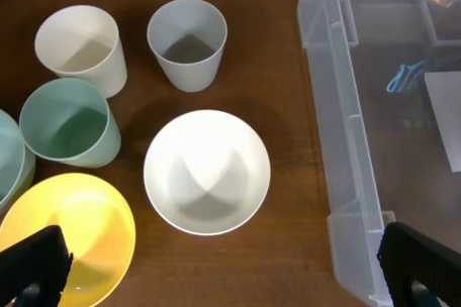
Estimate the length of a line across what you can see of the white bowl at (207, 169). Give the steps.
True size ≈ 12.1 cm
Edge pixels: (144, 172), (269, 172)
Size in the image = 269 - 144 = 125 px
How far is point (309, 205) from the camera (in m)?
0.350
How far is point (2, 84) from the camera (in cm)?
38.2
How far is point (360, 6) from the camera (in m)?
0.440
